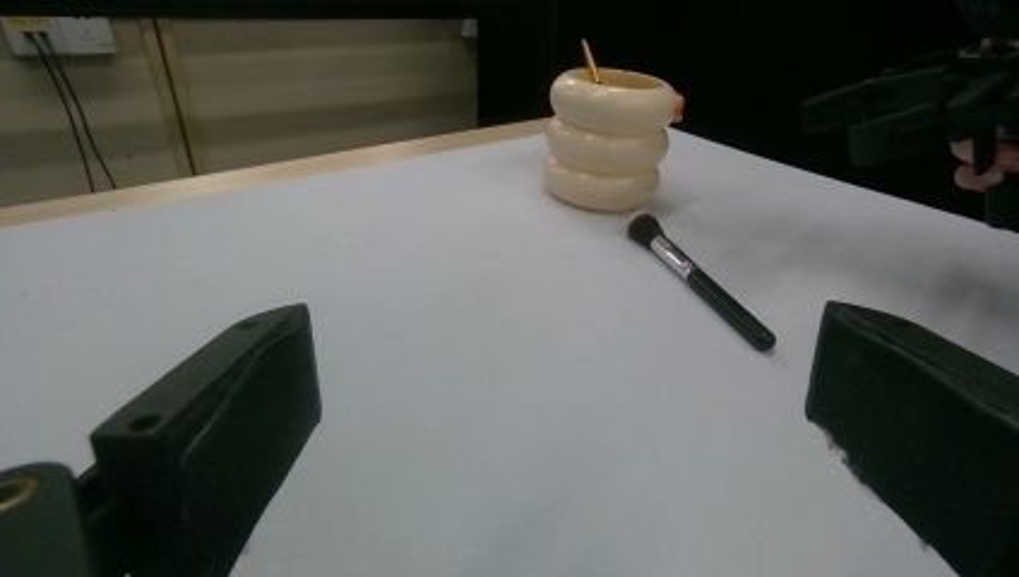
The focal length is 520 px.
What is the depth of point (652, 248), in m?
0.377
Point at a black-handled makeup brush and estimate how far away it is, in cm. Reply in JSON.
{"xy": [702, 282], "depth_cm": 33.3}
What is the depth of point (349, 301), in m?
0.300
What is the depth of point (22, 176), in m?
1.139
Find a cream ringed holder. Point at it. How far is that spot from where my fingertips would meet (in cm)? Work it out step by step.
Where the fingertips would meet: at (554, 323), depth ≈ 11.4 cm
Cream ringed holder: at (606, 135), depth ≈ 40.0 cm
Ahead = object depth - fingertip depth = 40.0 - 11.4 = 28.6 cm
Right of the fingertips ≈ 6.5 cm
Down from the fingertips ≈ -12.5 cm
Total distance = √(ahead² + right² + down²) = √(28.6² + 6.5² + (-12.5)²) = 31.9 cm
